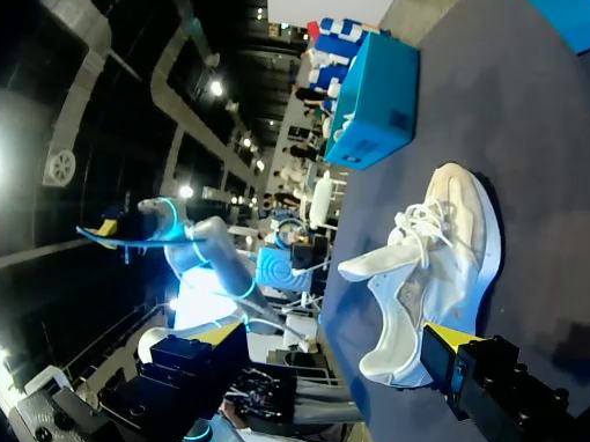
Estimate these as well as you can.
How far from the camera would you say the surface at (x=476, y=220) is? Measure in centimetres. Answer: From the viewpoint of this photo, the surface at (x=476, y=220) is 20.3 centimetres away.
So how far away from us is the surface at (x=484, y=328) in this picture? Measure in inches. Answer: In camera coordinates, the surface at (x=484, y=328) has a depth of 7.5 inches.
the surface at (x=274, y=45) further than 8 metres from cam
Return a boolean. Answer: false
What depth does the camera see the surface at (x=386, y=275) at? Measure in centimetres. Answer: The surface at (x=386, y=275) has a depth from the camera of 26.5 centimetres.
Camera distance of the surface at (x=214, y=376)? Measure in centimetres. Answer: From the viewpoint of this photo, the surface at (x=214, y=376) is 7.5 centimetres away.
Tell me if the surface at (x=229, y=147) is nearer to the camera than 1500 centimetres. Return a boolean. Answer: true
